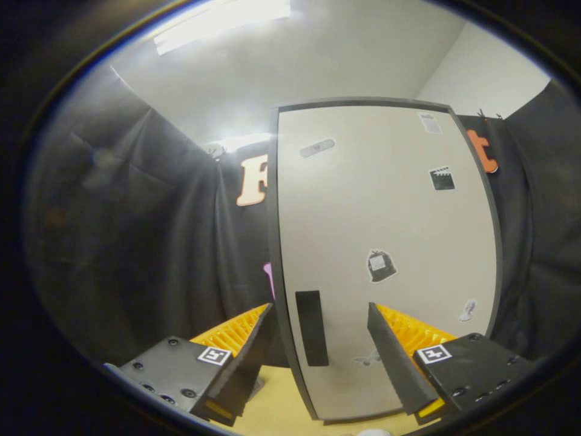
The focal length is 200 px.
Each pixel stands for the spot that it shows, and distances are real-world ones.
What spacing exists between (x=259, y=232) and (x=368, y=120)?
66.5 cm

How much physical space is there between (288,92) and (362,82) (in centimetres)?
61.3

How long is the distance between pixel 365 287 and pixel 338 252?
6.1 cm

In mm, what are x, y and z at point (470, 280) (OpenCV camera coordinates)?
(248, 102, 179)

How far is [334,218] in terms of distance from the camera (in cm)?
24.2

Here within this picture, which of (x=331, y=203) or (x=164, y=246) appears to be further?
(x=164, y=246)

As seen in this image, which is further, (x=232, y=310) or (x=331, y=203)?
(x=232, y=310)

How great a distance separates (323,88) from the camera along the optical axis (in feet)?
4.20

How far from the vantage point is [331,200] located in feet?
0.81

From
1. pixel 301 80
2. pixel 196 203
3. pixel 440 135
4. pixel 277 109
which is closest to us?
pixel 440 135

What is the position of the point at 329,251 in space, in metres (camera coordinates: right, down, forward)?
(0.047, 0.047, 0.236)

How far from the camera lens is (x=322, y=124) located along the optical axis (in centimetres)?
27.4

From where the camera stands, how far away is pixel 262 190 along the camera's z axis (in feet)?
2.71

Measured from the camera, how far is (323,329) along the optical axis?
214mm

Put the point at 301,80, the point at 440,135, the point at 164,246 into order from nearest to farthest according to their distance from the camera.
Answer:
the point at 440,135, the point at 164,246, the point at 301,80

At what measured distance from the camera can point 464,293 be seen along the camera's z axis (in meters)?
0.18

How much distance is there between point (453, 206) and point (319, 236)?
19.6cm

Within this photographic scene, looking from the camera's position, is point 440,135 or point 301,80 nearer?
point 440,135

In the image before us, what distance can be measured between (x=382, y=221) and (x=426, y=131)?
0.650 ft

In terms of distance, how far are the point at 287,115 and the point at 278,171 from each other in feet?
0.40

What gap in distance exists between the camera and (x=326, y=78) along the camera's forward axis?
1.17m

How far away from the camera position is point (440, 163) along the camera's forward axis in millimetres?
222

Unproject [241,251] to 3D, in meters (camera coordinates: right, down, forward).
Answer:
(-0.220, 0.166, 0.851)
